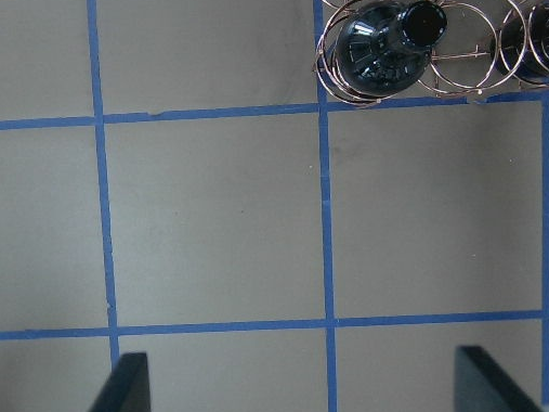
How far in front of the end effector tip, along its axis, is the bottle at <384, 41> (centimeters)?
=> 18.9 centimeters in the pointing direction.
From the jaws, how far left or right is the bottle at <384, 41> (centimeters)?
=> About 7.1 centimeters right, I think.
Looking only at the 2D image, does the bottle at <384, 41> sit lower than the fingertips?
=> No.
